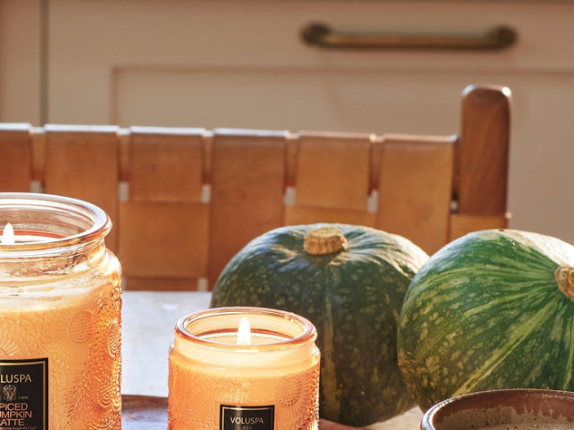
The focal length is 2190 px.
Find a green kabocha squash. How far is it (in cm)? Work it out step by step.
Location: (335, 305)
Endpoints: (281, 229), (406, 406)
Size in pixels = √((406 − 281)² + (406 − 229)²) = 217 px
True size ≈ 11.3 cm
Distance = focal length × true size / size in pixels = 2190 × 11.3 / 217 = 114.0 cm
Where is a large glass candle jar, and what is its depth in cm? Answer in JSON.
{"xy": [9, 370], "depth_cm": 94.0}
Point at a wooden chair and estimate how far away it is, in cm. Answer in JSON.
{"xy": [109, 167], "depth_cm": 149.9}
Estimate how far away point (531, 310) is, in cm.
103.5
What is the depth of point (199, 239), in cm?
150.4
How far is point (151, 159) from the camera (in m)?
1.49
